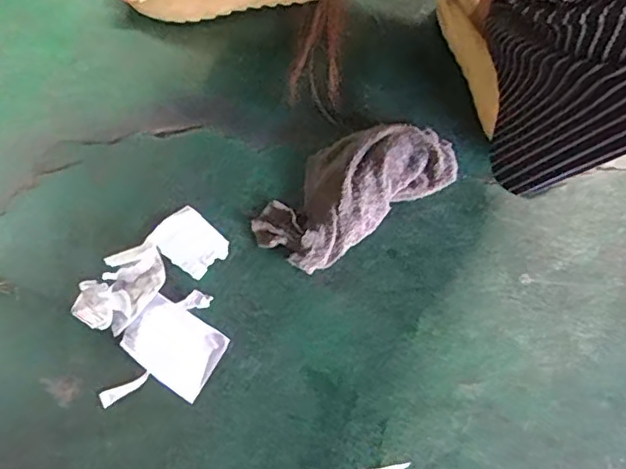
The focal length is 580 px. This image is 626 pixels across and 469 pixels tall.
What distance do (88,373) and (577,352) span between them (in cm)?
48.4

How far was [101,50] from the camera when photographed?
2.148 feet

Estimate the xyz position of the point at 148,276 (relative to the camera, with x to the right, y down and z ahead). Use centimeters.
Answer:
(-16.7, 4.3, 58.7)

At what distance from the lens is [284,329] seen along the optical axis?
0.584 m

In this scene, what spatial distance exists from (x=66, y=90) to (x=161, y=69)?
0.354ft

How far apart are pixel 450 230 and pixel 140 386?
350 millimetres

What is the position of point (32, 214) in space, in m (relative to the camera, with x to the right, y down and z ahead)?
(-0.291, -0.021, 0.601)

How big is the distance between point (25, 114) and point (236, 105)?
231 mm

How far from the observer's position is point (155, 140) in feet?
2.044

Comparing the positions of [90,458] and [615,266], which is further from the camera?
[615,266]

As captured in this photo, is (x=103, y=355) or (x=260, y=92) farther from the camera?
(x=260, y=92)

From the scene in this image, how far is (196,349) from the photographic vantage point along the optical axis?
0.574 meters

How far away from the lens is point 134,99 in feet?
2.090

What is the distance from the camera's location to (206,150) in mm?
624

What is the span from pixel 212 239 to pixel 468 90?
1.077 ft

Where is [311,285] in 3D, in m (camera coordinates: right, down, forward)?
(-0.001, 0.053, 0.595)

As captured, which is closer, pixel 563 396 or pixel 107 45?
pixel 563 396

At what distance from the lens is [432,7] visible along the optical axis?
0.677 metres

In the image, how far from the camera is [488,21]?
1.856 feet

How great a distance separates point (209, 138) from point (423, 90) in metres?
0.245

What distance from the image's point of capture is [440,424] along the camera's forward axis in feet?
1.860
